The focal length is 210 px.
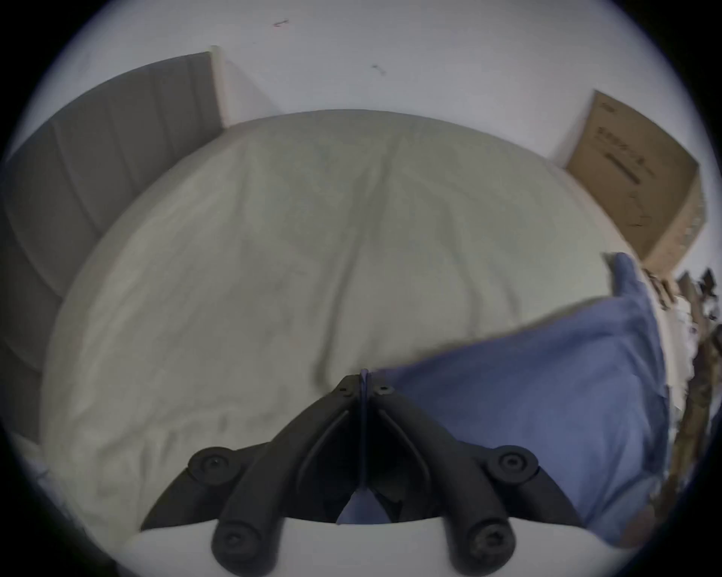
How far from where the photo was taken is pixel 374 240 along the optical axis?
180 millimetres

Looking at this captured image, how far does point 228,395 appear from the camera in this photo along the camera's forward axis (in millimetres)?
105

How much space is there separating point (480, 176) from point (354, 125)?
351 millimetres

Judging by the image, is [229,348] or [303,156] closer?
[229,348]

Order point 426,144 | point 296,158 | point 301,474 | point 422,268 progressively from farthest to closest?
1. point 426,144
2. point 296,158
3. point 422,268
4. point 301,474

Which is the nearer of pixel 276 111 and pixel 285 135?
pixel 285 135

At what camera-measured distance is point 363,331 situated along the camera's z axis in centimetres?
13.3

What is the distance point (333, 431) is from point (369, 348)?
0.211ft

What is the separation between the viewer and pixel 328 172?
260 mm

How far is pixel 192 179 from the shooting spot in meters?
0.29

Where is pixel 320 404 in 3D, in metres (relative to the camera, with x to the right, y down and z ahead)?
(-0.017, 0.048, 0.080)

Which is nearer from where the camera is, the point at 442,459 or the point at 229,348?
the point at 442,459

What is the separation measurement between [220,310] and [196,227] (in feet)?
0.46

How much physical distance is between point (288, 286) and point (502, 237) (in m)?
0.22

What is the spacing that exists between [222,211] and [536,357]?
353 mm

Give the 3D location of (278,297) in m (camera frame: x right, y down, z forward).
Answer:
(-0.059, 0.006, 0.146)

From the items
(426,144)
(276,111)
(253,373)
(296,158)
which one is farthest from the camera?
(276,111)

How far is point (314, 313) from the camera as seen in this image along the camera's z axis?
0.14 meters

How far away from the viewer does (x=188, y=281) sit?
6.00 inches

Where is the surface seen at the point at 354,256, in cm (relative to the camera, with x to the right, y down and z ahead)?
(-0.5, -2.7, 16.9)

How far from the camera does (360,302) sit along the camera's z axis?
5.73 inches

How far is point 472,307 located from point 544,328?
0.08 metres

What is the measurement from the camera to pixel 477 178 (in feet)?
0.91
